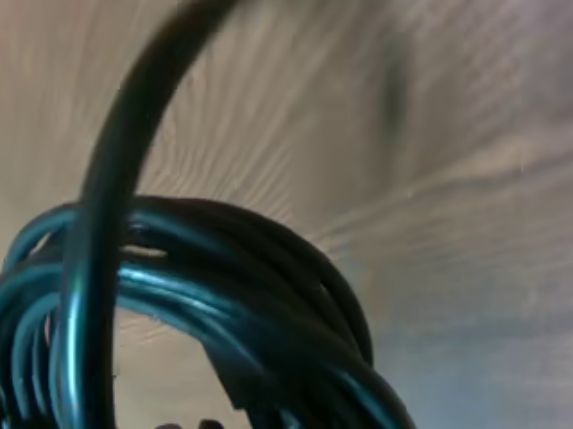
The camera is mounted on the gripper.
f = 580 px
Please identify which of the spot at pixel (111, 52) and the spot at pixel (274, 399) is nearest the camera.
Going with the spot at pixel (274, 399).
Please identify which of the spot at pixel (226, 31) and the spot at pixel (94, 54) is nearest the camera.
Going with the spot at pixel (226, 31).
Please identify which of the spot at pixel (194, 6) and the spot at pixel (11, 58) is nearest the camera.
Going with the spot at pixel (194, 6).
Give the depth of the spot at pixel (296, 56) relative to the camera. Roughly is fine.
Roughly 29 cm.
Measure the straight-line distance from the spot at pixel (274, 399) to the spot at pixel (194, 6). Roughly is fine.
Roughly 26 cm.
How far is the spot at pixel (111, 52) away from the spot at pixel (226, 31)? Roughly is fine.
Roughly 13 cm.
